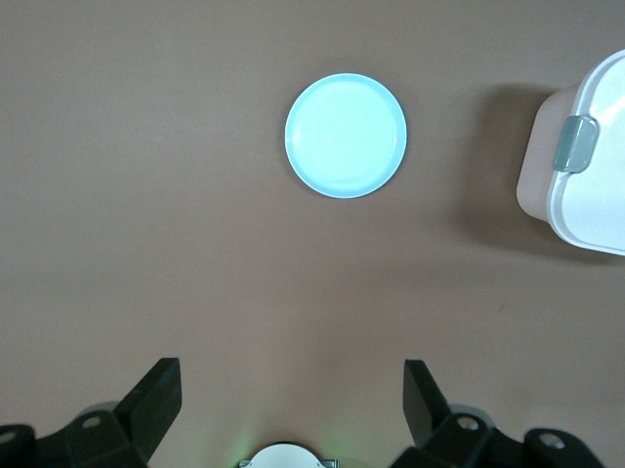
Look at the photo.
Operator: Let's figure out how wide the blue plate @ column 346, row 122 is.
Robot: I'd put it at 18.6 centimeters.
